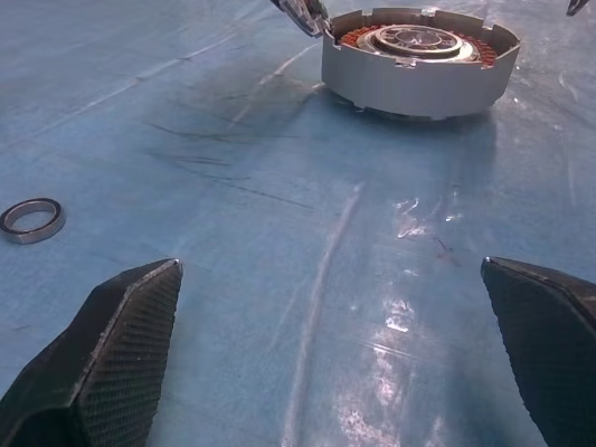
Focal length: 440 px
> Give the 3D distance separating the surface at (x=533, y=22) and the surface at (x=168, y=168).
32.7 cm
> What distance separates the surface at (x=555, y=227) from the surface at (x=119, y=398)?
15.0 cm
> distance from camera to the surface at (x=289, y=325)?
11.8 cm
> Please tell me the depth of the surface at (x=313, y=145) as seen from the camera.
19.2 cm
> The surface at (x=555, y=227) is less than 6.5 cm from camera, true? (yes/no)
no
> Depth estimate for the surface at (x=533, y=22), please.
35.3 cm
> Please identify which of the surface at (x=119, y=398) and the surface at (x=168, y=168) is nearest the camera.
the surface at (x=119, y=398)
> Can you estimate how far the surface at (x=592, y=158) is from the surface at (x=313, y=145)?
12.1 cm
